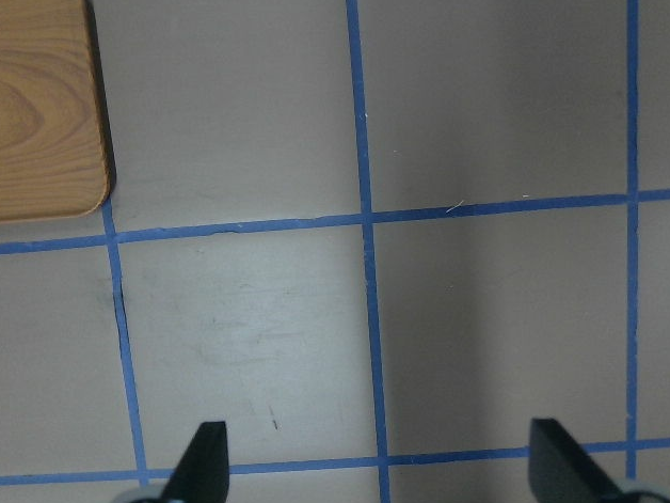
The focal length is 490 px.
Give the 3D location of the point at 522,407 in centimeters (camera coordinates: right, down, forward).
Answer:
(18.2, 15.1, 47.7)

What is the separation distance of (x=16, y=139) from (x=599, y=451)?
629 millimetres

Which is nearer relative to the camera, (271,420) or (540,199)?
(540,199)

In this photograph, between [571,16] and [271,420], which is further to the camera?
[271,420]

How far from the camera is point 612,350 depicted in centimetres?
46.6

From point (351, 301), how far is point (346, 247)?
2.06 inches

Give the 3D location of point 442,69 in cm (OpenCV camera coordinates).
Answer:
(9.5, -16.1, 43.8)

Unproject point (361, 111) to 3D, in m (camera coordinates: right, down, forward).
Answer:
(0.024, -0.126, 0.446)

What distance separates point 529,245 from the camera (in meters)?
0.456

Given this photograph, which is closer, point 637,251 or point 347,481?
point 637,251

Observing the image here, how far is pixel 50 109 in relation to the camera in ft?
1.481

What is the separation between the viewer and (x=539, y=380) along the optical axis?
1.551 feet

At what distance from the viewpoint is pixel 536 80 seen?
436 mm

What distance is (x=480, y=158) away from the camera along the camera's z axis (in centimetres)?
44.7

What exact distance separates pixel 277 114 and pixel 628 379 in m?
0.415

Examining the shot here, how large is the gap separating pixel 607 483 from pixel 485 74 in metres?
0.395

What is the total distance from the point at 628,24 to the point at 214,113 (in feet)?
1.228

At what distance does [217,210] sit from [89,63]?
17.2 centimetres

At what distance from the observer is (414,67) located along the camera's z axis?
439mm

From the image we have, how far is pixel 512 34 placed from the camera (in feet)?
1.418

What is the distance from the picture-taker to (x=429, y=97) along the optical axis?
0.442 metres
